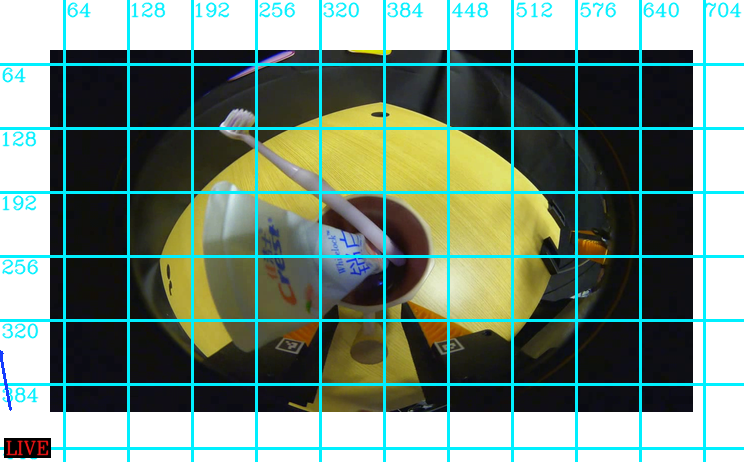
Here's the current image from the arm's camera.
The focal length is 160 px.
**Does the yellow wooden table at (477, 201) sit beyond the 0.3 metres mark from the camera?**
No.

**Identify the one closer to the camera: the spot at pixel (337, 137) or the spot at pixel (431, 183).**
Should be the spot at pixel (431, 183).

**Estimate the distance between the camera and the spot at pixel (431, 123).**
Approximately 0.336 metres.

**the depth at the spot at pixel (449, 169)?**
About 0.253 metres.

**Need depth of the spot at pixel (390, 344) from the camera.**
The depth is 0.148 metres.

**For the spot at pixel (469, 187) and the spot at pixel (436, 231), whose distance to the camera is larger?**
My answer is the spot at pixel (469, 187).

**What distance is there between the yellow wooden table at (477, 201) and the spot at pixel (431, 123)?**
That's roughly 0.323 metres.

